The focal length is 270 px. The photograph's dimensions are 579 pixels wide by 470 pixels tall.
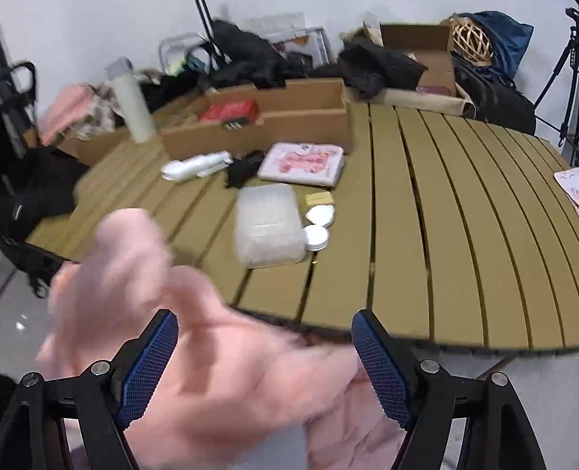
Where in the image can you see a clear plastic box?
(268,225)

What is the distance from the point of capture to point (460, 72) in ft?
1.93

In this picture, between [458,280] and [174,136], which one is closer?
[458,280]

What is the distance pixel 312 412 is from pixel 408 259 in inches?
6.86

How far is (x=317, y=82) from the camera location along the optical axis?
1.629 feet

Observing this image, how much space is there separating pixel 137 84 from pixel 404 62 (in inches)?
24.15

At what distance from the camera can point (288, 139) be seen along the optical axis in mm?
389

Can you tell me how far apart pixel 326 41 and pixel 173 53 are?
0.74 meters

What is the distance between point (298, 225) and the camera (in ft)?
0.83

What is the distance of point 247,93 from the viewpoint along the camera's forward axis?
1.738ft

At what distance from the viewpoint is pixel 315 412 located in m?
0.14

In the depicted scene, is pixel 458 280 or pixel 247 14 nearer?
pixel 458 280

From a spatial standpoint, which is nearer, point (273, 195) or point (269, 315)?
point (269, 315)

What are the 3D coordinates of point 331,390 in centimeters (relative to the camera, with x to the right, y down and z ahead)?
(3.0, 10.4, 16.0)

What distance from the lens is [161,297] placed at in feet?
0.52

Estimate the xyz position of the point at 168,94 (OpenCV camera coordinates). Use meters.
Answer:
(-0.400, -0.483, 0.762)

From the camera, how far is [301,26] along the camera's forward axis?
86.2 centimetres

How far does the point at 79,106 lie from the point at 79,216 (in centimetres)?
114.2
